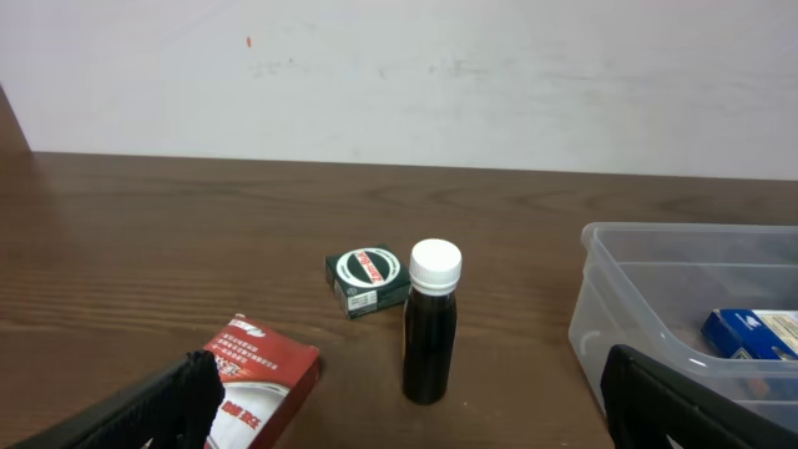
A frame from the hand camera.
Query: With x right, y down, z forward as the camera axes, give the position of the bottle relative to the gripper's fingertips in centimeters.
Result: 2.1, -1.4, 13.4
